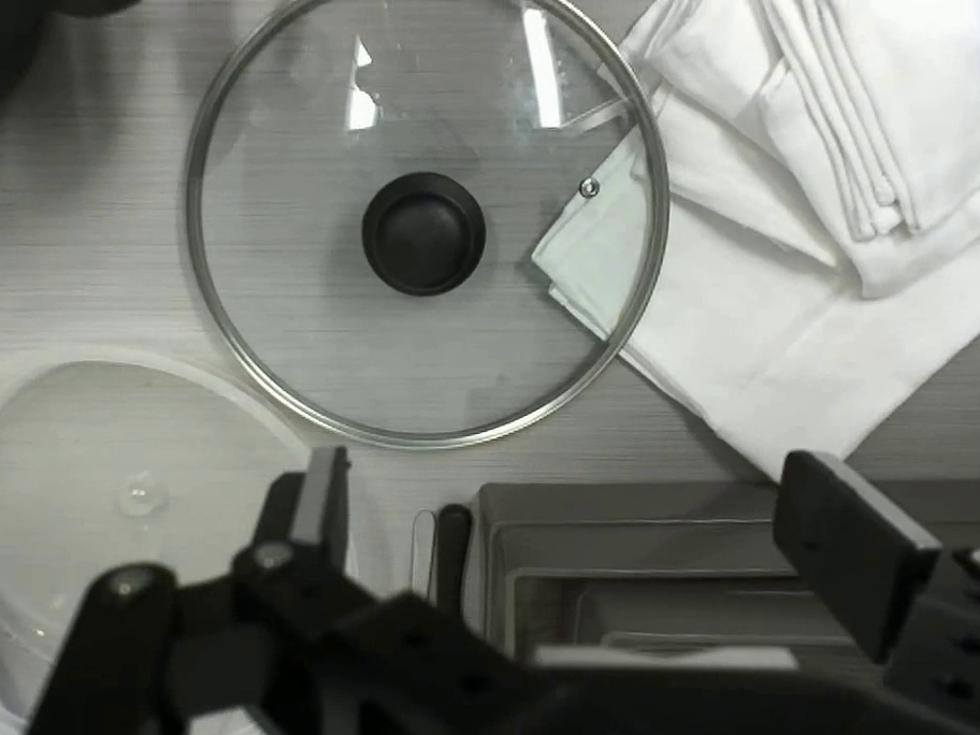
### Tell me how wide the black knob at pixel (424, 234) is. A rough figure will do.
6cm

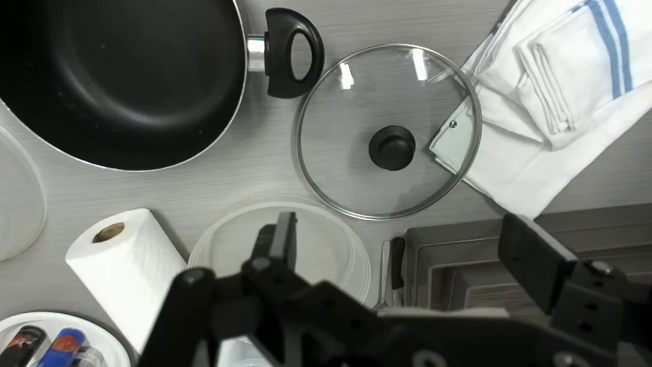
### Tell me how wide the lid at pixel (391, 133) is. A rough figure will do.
25cm

